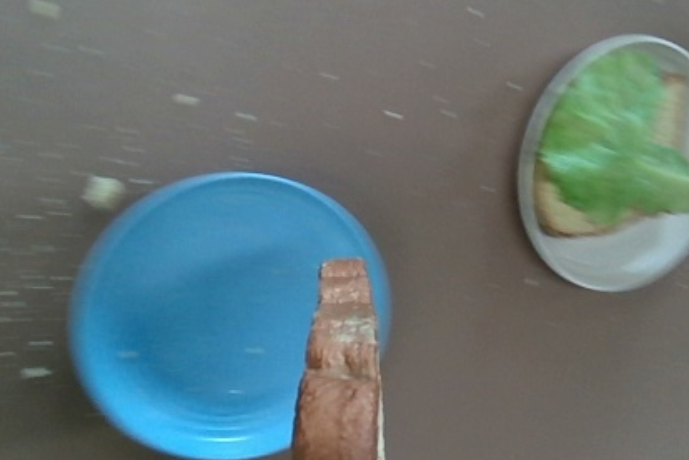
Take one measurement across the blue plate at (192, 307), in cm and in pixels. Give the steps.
Real size ≈ 19.7 cm
Opposite edges: (116, 423), (329, 199)
Size in pixels = √((329 - 116)² + (423 - 199)²) = 309 px
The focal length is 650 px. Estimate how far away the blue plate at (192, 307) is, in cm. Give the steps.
Depth = focal length × real size / size in pixels = 650 × 19.7 / 309 = 41.4 cm
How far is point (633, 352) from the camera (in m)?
0.589
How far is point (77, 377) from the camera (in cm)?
41.5
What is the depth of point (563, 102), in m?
0.463
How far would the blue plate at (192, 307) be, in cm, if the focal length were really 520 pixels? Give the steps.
Depth = focal length × real size / size in pixels = 520 × 19.7 / 309 = 33.2 cm
